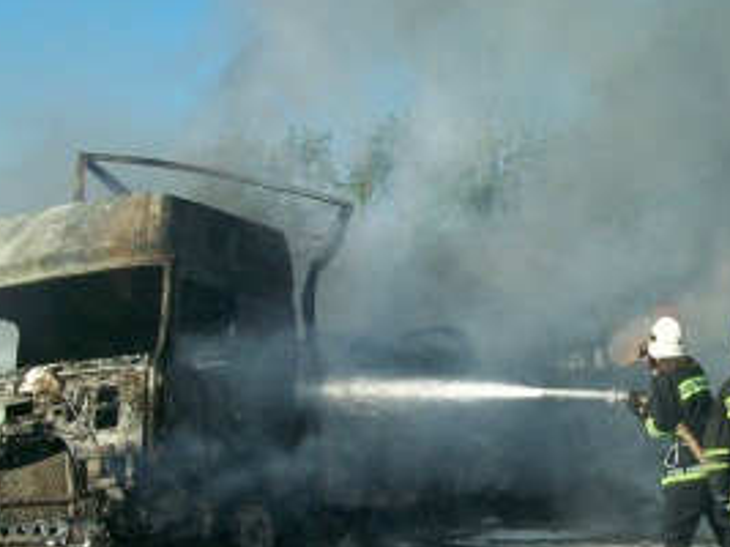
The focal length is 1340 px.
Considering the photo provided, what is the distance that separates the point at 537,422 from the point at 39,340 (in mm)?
4438

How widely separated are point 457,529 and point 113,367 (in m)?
4.48

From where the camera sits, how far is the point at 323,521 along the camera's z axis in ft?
32.4

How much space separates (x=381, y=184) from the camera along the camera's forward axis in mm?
13513

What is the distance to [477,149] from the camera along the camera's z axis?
12416 millimetres

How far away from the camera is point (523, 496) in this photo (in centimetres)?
1202

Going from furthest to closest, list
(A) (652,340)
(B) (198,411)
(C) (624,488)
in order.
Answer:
(C) (624,488) → (B) (198,411) → (A) (652,340)

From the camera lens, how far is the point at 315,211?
10.4 m

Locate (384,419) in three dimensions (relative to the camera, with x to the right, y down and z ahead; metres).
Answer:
(0.15, 1.14, 10.42)

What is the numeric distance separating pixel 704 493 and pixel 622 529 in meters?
4.91

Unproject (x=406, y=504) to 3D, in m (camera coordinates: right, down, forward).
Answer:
(0.33, 1.87, 10.77)

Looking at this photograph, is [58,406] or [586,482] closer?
[58,406]

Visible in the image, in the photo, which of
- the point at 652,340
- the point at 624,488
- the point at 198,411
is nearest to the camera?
the point at 652,340

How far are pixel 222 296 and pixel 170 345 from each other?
0.85 m

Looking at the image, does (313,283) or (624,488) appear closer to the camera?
(313,283)

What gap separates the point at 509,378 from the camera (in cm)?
1167

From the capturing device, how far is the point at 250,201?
11359 mm

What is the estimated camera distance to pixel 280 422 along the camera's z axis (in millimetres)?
9384

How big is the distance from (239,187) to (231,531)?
3404 millimetres

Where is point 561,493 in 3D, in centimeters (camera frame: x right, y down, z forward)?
(180, 202, 1213)

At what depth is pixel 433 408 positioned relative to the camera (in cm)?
1090

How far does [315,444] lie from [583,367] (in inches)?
124
